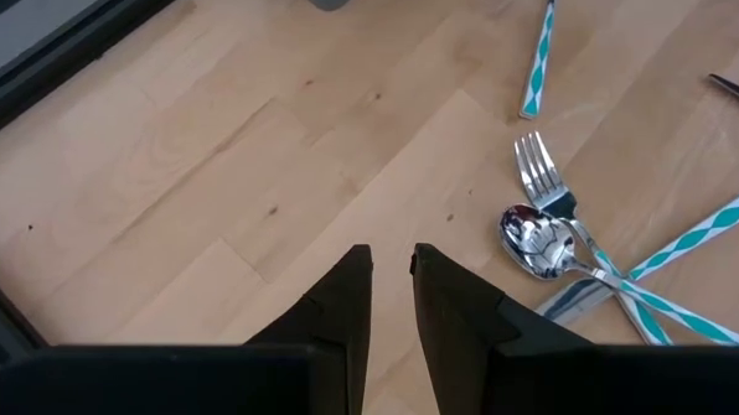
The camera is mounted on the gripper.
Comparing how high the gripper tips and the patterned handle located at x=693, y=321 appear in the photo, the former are higher.
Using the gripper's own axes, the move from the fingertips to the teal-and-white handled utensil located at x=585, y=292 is 135 mm right, 90 mm down and 123 mm forward.
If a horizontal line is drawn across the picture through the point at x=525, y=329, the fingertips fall above it.
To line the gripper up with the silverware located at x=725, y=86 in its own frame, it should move 275 mm right and 31 mm up.
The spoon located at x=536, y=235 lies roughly 170 mm from the fingertips.
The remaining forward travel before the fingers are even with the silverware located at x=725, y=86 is 225 mm.
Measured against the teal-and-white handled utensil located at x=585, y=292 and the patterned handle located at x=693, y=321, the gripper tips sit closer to the teal-and-white handled utensil.
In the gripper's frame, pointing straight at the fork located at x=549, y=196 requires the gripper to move down.
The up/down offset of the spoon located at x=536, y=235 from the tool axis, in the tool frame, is 52 mm down.
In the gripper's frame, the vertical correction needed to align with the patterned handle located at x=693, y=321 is 96 mm down.
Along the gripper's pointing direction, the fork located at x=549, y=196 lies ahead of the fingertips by 159 mm.
